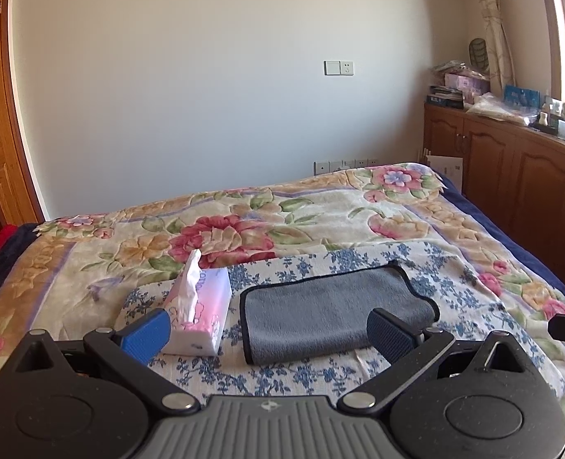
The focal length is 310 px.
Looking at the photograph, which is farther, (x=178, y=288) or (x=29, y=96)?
(x=29, y=96)

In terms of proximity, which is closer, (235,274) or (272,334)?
(272,334)

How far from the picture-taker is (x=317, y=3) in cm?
131.6

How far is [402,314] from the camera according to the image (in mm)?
407

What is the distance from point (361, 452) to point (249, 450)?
0.067 feet

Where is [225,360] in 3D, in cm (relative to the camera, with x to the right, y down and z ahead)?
(-7.7, 18.0, 38.8)

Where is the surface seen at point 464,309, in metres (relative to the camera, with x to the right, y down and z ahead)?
(0.304, 0.130, 0.432)

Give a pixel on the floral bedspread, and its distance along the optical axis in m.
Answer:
(227, 235), 0.761 m

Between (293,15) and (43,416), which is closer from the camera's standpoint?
(43,416)

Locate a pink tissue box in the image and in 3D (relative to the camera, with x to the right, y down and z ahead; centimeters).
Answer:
[200,311], at (-11.3, 11.4, 40.4)

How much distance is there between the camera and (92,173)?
1502 mm

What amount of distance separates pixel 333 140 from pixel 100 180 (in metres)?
1.37

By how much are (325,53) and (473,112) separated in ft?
2.74

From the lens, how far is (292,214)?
0.84 meters

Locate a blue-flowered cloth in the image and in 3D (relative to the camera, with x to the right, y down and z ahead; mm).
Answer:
[445, 280], at (302, 92, 505)

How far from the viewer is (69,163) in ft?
4.73

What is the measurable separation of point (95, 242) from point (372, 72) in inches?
63.23

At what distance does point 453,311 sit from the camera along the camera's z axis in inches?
17.00

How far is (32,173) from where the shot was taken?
1.36 m

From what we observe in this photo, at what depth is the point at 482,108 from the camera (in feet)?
3.88
